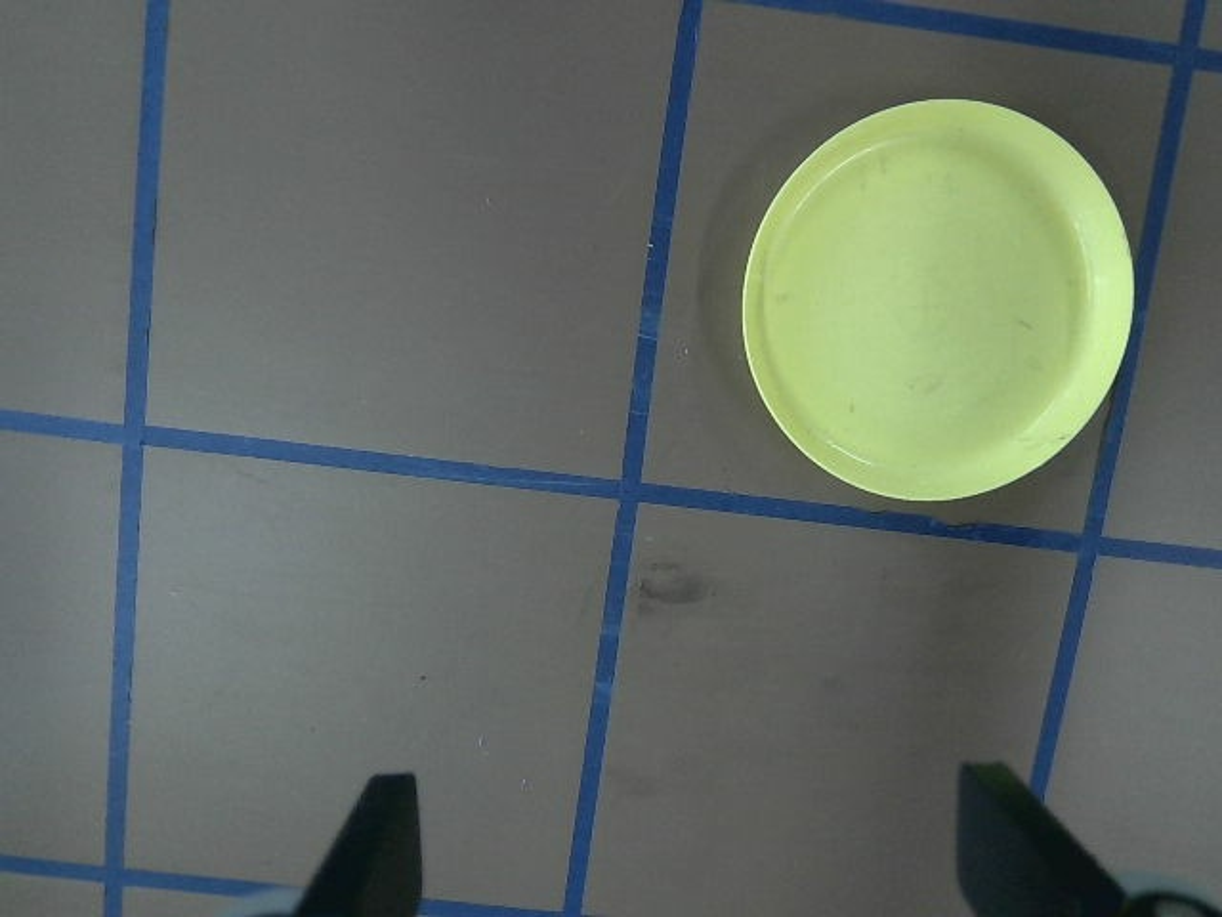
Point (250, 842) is 0.0 cm above the tabletop.
